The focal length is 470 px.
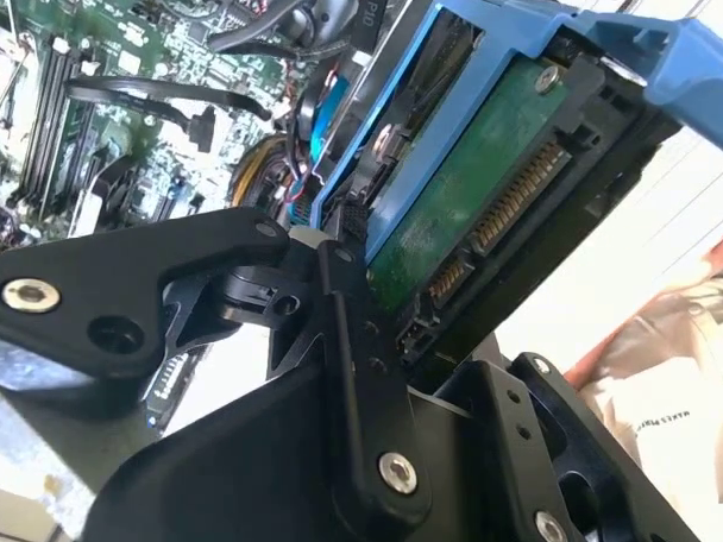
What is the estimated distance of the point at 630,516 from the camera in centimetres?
8.3

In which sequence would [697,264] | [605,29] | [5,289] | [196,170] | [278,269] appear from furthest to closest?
[697,264]
[196,170]
[278,269]
[605,29]
[5,289]

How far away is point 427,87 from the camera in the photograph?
0.507ft

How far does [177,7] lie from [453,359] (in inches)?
13.05

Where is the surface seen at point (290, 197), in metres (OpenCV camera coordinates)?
(-0.046, -0.048, 0.310)

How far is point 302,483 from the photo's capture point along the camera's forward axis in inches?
2.54

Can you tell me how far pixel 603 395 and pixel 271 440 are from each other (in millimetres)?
652

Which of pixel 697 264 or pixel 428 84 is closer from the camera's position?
pixel 428 84

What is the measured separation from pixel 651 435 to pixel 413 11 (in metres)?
0.560

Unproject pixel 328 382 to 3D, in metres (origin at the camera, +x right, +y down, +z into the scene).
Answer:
(-0.005, 0.019, 0.079)

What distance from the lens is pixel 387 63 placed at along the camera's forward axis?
219mm

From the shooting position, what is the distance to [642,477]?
3.65 inches

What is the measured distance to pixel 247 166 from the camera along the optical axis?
31.1cm

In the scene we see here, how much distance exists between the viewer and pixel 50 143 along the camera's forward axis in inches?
14.56

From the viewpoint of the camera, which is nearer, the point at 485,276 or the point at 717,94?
the point at 717,94

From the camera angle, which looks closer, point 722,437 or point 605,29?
point 605,29

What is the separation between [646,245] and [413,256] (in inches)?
15.81

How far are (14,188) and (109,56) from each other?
150 mm

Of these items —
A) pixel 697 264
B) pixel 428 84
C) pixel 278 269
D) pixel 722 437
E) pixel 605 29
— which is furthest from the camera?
pixel 697 264

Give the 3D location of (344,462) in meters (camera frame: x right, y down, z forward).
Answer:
(-0.002, 0.026, 0.064)

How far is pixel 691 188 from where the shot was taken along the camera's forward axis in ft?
1.301

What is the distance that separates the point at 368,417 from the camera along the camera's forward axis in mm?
70

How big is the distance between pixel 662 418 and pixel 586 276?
234 millimetres
